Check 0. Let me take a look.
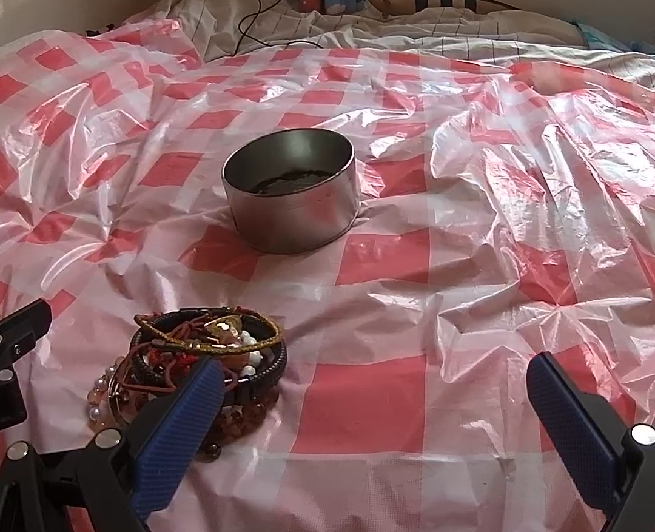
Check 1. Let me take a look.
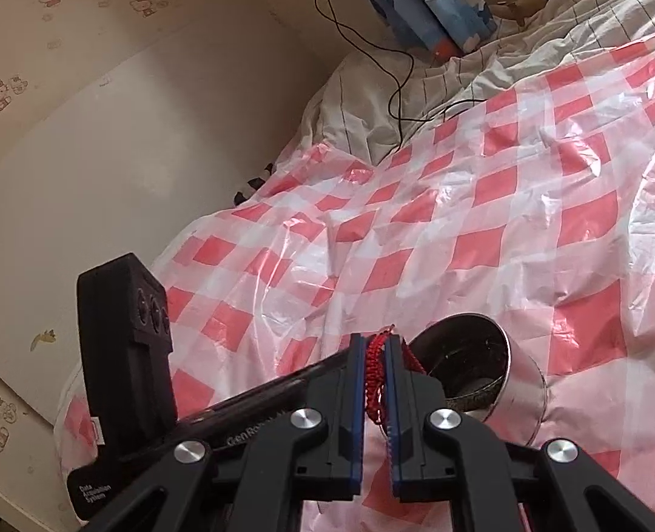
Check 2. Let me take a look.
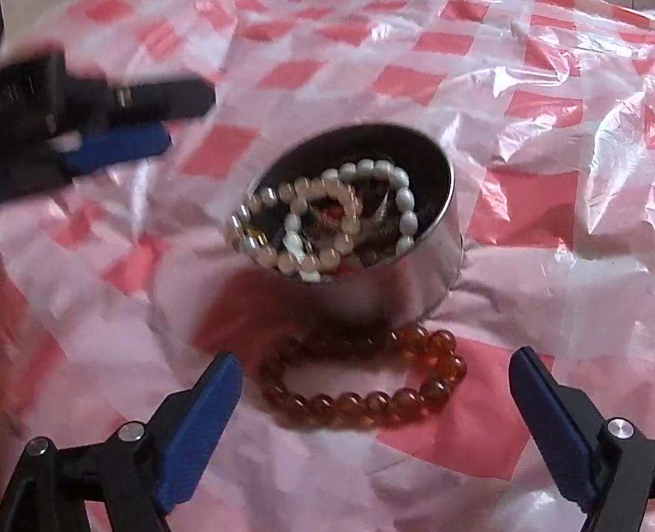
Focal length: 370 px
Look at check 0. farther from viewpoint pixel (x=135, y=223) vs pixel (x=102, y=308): Pixel (x=135, y=223).
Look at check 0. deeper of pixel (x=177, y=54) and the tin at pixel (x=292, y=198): Pixel (x=177, y=54).
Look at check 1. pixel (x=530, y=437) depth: 17.2 cm.
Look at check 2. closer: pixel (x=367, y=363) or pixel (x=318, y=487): Pixel (x=318, y=487).
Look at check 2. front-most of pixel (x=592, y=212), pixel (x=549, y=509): Pixel (x=549, y=509).
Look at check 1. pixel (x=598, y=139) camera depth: 28.7 cm.
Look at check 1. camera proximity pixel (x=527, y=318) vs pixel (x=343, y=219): Pixel (x=527, y=318).
